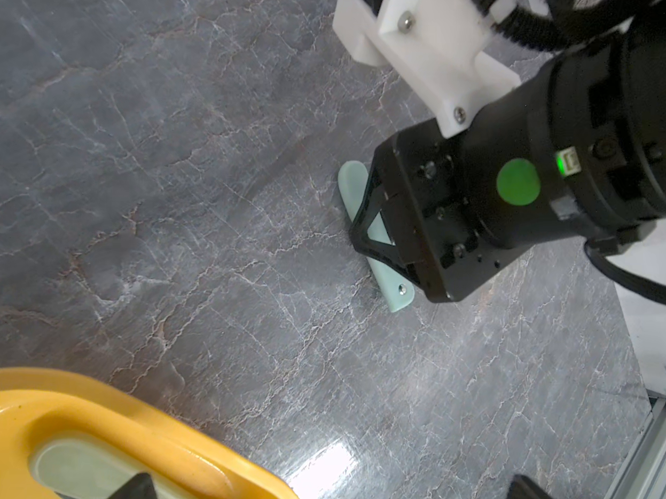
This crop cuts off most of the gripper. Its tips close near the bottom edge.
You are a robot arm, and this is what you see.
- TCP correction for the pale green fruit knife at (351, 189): right by 18 millimetres / up by 38 millimetres
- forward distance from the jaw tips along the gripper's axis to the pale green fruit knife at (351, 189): 174 millimetres
